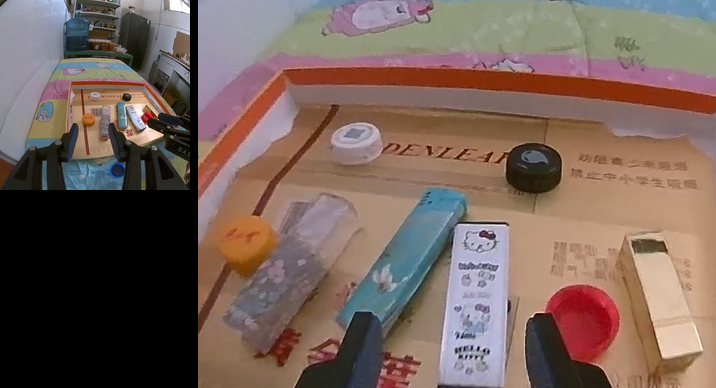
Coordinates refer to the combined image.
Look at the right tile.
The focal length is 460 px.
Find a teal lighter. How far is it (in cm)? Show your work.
Location: (401, 266)
Endpoints: (386, 247), (426, 277)
Size in pixels = √((426 - 386)² + (277 - 247)²) = 50 px
Actual size ≈ 2.2 cm
Depth = focal length × actual size / size in pixels = 460 × 2.2 / 50 = 20.2 cm
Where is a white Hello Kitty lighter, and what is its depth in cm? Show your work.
Location: (477, 307)
Endpoints: (444, 305), (509, 310)
Size in pixels = √((509 - 444)² + (310 - 305)²) = 65 px
Actual size ≈ 2.6 cm
Depth = focal length × actual size / size in pixels = 460 × 2.6 / 65 = 18.4 cm
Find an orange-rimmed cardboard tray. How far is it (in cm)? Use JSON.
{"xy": [510, 92], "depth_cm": 27.5}
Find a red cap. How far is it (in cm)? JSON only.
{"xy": [582, 318], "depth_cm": 17.8}
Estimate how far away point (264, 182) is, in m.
0.26
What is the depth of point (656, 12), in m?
0.41
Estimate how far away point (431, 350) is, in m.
0.18
